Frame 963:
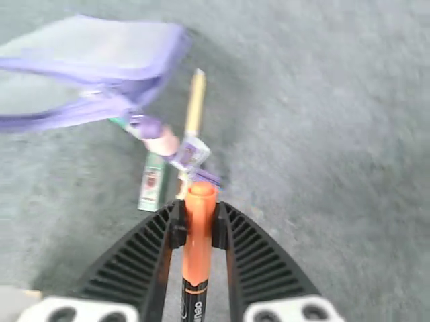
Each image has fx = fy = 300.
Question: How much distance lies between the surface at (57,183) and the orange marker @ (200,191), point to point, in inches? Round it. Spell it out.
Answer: Ten inches

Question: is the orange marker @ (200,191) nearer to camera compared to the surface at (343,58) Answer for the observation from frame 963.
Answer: Yes

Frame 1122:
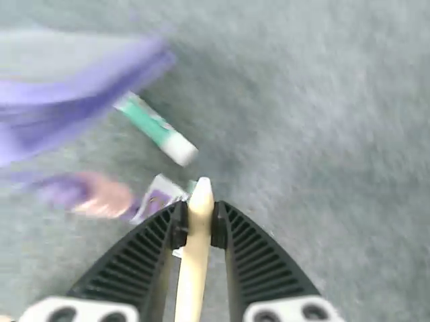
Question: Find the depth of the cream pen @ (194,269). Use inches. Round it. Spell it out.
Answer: Five inches

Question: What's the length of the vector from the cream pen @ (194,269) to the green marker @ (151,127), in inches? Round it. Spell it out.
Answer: Six inches

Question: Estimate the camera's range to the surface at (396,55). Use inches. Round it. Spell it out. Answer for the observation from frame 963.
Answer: Twelve inches

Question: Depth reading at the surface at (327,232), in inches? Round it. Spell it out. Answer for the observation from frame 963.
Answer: Eleven inches

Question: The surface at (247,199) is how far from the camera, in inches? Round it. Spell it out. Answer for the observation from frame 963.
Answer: Twelve inches

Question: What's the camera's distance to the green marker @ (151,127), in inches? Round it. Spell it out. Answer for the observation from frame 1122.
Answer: Ten inches

